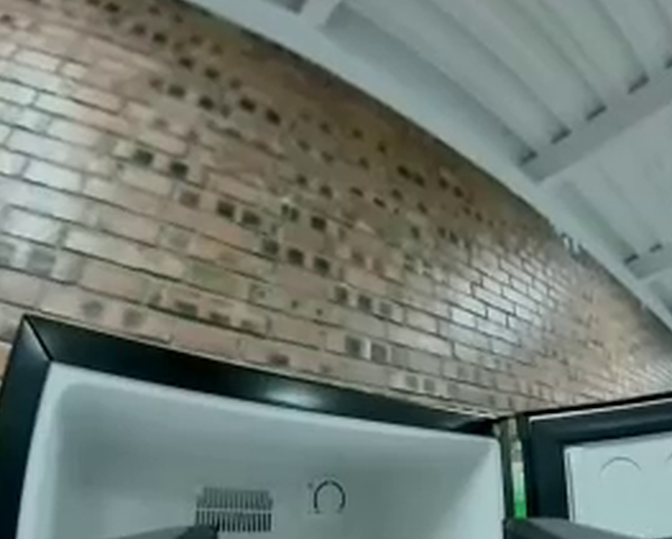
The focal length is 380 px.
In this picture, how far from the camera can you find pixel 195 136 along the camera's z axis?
92.1cm

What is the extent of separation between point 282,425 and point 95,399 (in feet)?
0.384

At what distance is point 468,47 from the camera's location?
5.585 ft

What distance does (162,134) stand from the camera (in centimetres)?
87.3

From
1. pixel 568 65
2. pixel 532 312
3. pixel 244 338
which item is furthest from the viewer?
pixel 568 65

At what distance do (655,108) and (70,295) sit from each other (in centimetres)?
248.3

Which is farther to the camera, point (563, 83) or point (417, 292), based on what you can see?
point (563, 83)

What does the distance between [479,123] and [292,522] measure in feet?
6.970

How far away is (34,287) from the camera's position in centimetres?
58.8

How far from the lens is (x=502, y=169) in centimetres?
185.0

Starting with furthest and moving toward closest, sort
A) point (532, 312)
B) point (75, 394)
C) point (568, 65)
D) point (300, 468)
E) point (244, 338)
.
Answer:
point (568, 65) → point (532, 312) → point (244, 338) → point (300, 468) → point (75, 394)

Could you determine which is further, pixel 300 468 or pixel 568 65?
pixel 568 65

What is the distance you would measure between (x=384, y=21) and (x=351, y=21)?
149 mm

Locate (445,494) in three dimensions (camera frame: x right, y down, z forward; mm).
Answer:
(116, 238, 355)

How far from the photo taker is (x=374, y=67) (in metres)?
1.605

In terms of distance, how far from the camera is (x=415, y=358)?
0.991 metres

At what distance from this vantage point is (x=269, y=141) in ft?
3.436

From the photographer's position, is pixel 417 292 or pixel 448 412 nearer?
pixel 448 412

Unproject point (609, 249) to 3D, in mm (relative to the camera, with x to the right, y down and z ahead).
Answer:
(2010, -211, 2491)

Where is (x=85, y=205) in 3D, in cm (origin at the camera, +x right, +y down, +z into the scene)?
(-49.1, -13.8, 70.2)

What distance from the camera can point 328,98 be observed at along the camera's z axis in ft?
4.255

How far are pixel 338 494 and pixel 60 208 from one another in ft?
2.343

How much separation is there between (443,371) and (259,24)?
4.325 ft
